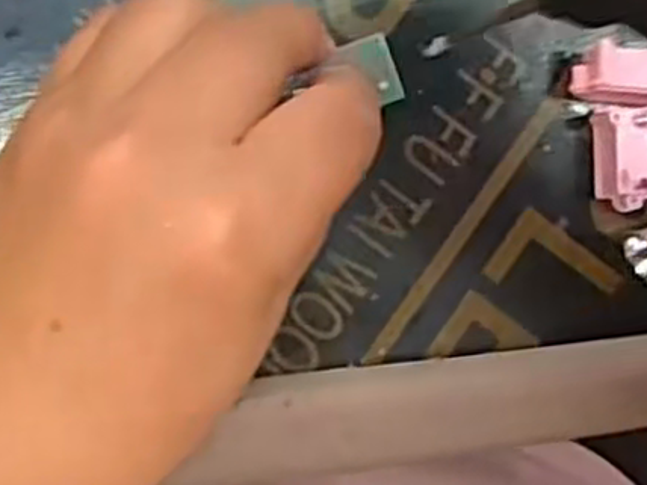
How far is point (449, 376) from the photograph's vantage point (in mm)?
310

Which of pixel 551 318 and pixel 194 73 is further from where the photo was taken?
pixel 551 318

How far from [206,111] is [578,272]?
140 millimetres

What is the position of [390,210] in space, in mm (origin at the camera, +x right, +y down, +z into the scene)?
(19, -10, 306)

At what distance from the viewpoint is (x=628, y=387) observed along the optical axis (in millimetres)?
317

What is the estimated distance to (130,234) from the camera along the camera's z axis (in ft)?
0.70

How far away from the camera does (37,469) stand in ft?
0.76

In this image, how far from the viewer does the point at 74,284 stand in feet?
0.72

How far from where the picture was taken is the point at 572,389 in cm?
31.5

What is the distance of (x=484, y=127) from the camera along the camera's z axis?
1.018 ft

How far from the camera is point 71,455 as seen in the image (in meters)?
0.23

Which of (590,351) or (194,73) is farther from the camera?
(590,351)

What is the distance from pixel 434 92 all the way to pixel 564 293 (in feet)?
0.23

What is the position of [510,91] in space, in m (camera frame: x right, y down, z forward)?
(0.055, -0.045, 0.311)

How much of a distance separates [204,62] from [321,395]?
10.6cm

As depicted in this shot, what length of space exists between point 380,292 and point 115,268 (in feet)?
0.36

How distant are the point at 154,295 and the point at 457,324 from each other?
0.403ft

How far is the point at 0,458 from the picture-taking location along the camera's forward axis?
228mm

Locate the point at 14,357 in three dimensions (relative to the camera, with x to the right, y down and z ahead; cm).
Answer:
(-6.9, 2.6, 22.8)

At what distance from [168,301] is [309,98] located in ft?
0.19
